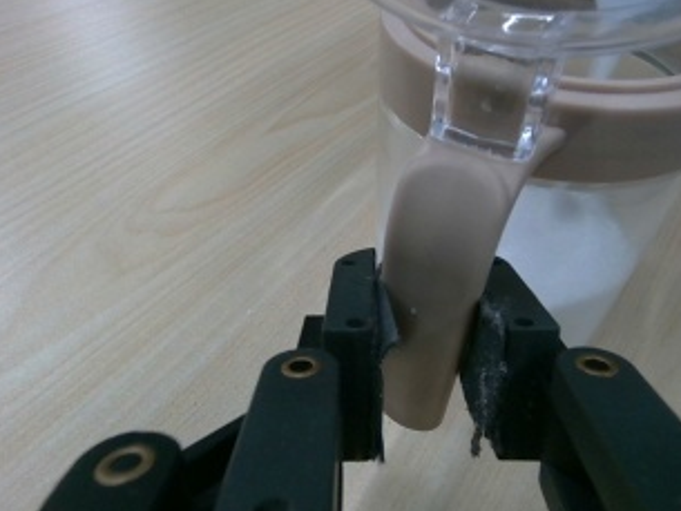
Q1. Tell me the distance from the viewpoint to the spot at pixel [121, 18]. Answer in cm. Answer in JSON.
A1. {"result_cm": 33.9}

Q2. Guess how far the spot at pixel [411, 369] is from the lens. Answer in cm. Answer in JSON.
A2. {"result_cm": 8.1}

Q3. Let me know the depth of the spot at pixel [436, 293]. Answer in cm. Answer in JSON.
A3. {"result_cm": 6.9}

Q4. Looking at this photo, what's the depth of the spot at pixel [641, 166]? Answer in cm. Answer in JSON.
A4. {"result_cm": 8.4}

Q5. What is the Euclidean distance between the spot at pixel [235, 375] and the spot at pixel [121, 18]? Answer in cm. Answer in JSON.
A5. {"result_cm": 29.7}

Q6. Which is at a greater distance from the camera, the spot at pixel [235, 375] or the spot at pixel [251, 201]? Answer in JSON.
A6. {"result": "spot at pixel [251, 201]"}

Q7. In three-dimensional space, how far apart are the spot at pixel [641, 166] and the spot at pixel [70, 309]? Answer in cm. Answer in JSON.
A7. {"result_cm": 17.1}

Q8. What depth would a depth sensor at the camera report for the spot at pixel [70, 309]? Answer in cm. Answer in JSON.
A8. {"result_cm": 16.9}

